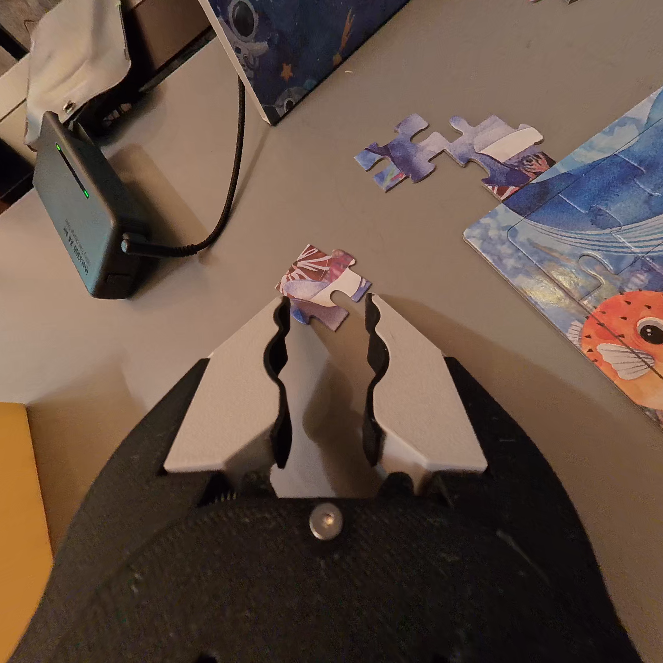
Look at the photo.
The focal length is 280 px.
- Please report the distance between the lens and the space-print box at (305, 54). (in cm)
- about 17.8 cm
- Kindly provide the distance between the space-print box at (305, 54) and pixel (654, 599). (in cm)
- about 31.6 cm
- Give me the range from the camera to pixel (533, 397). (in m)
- about 0.125 m
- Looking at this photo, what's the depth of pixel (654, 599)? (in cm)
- about 10.2 cm
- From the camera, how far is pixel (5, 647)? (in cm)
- about 12.4 cm
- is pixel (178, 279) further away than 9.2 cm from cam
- yes
